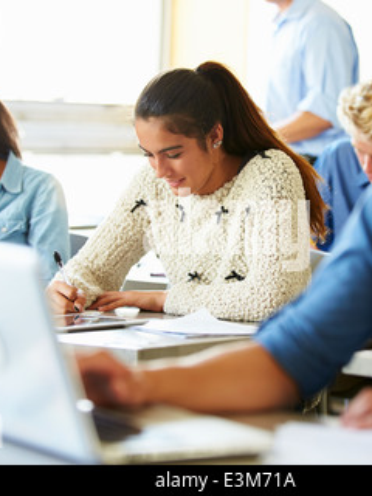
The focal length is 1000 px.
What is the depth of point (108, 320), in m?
2.398
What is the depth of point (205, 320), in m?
2.265
